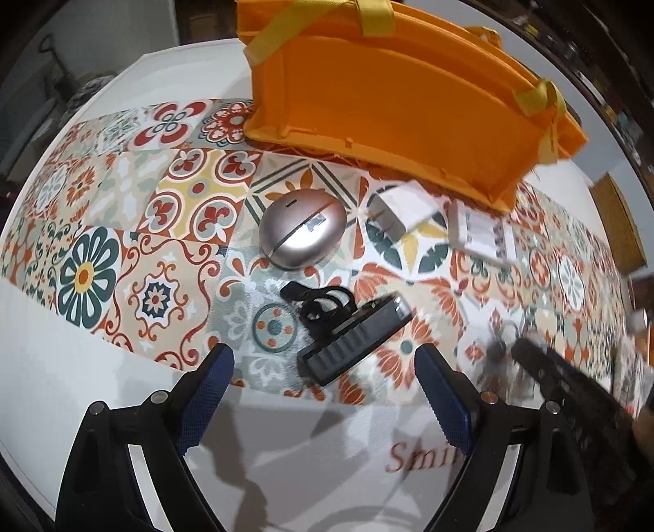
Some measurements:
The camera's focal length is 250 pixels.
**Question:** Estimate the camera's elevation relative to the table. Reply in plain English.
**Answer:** The lens's height over the table is 16.4 centimetres.

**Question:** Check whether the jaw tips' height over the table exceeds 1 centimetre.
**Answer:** yes

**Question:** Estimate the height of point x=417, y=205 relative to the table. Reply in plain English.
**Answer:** Relative to the table, the height of point x=417, y=205 is 2.3 centimetres.

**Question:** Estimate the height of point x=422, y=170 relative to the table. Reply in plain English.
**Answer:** Relative to the table, the height of point x=422, y=170 is 1.6 centimetres.

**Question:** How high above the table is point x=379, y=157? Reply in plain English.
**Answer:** Measured up from the table, point x=379, y=157 is at 1.6 centimetres.

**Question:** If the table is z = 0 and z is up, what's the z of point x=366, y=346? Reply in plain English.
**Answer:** Point x=366, y=346 is 2.8 centimetres above the table.

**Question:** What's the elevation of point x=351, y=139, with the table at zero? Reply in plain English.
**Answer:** Point x=351, y=139 is 2.1 centimetres above the table.

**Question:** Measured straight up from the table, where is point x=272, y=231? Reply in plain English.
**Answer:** Point x=272, y=231 is 2.6 centimetres above the table.

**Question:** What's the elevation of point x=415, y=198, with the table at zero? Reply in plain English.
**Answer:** Point x=415, y=198 is 2.3 centimetres above the table.

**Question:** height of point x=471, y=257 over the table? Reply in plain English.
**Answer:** Point x=471, y=257 is 0.0 centimetres above the table.

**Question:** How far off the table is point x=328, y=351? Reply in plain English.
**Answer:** Relative to the table, the height of point x=328, y=351 is 2.9 centimetres.

